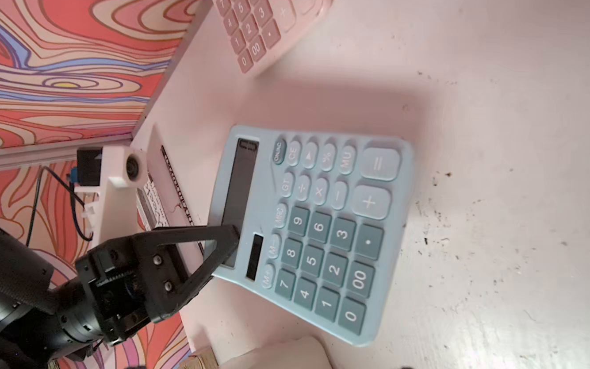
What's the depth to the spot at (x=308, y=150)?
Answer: around 21.3 cm
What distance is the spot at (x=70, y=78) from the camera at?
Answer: around 45.9 cm
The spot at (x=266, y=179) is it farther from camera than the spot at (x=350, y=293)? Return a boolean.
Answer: true
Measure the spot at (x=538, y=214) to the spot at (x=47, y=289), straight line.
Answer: around 34.4 cm
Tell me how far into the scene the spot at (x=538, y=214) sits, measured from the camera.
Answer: around 16.2 cm
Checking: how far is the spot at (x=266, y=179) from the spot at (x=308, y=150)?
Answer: around 4.2 cm
